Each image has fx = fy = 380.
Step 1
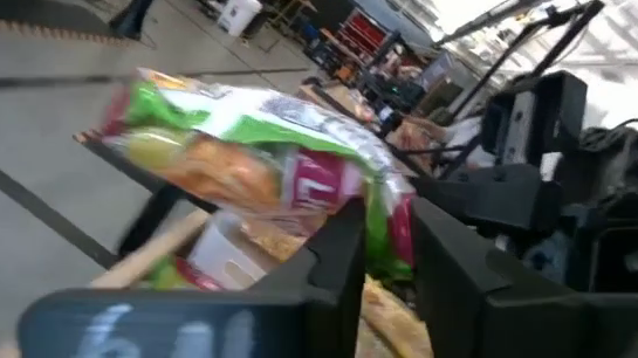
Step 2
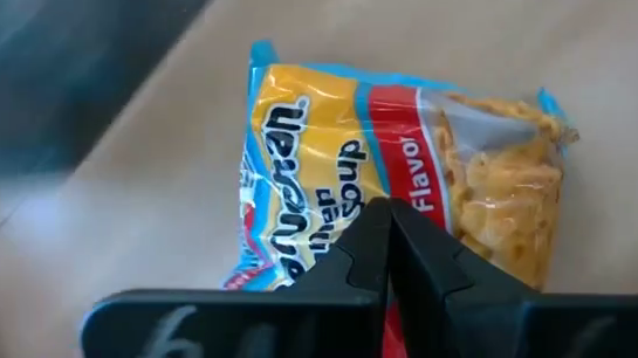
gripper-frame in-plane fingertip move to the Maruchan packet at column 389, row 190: 0.0 inches left, 0.3 inches up
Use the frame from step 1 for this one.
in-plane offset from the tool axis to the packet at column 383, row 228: 0.1 inches left, 0.1 inches down
